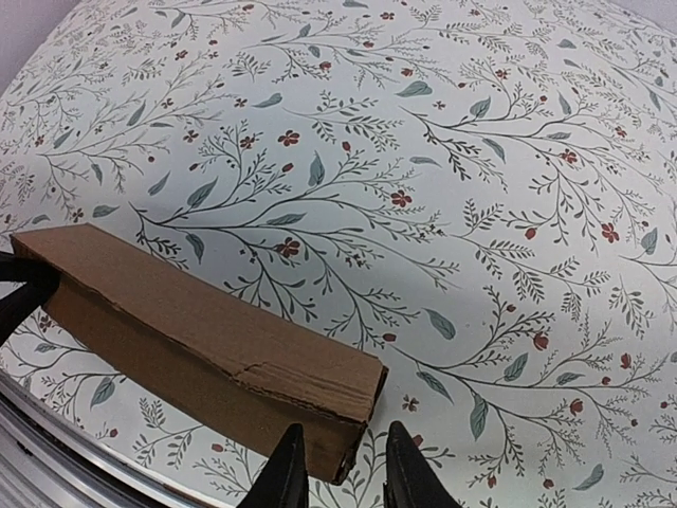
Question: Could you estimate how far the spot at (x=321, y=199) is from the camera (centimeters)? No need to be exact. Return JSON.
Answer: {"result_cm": 26}

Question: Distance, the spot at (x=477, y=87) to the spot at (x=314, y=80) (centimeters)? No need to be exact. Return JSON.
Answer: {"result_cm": 15}

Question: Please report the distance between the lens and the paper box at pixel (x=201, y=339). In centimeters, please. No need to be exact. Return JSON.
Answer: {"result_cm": 12}

